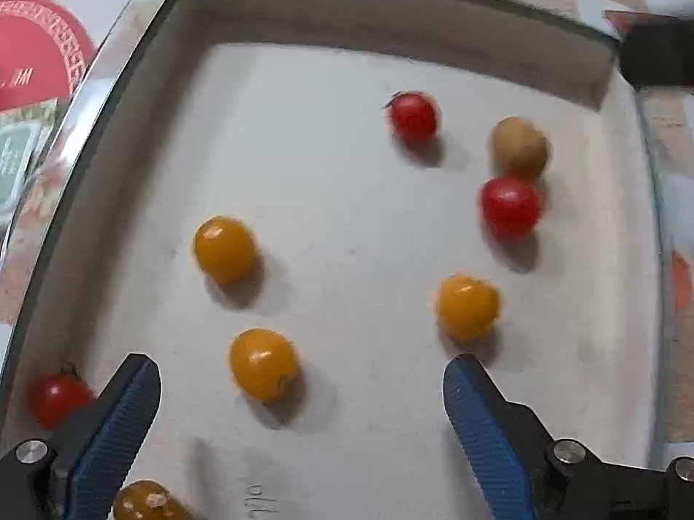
For this photo, is the white tray or the yellow cherry tomato near (262,361) closer to the camera?
1) the yellow cherry tomato 2) the white tray
-> 1
Grasp planning: width of the yellow cherry tomato near (262,361)?
1) 21 millimetres 2) 11 millimetres
-> 1
The yellow cherry tomato near (262,361) from the white tray near (246,108), distance?
1) 108 millimetres 2) 56 millimetres
-> 1
